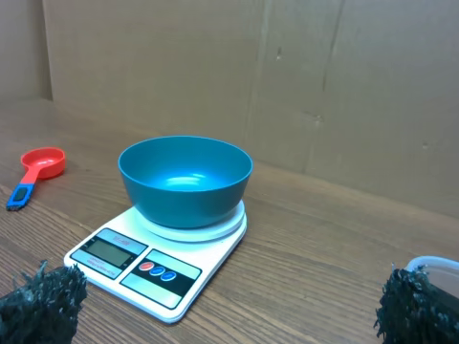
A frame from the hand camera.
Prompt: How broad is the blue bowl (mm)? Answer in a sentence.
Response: That'd be about 136mm.

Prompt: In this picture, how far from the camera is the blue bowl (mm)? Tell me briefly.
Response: Maybe 472mm.

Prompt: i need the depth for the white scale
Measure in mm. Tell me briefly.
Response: Approximately 337mm.

